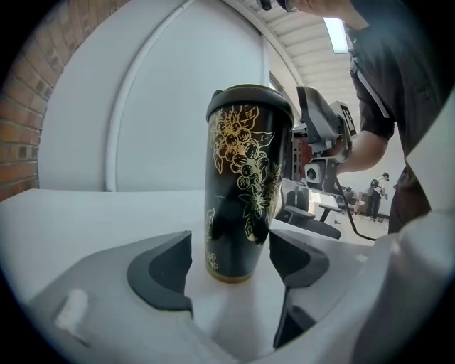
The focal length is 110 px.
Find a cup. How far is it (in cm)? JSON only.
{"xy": [244, 207], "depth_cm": 6.8}
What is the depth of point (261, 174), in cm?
6.5
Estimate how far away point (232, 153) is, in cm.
6.8
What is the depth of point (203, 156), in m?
0.564
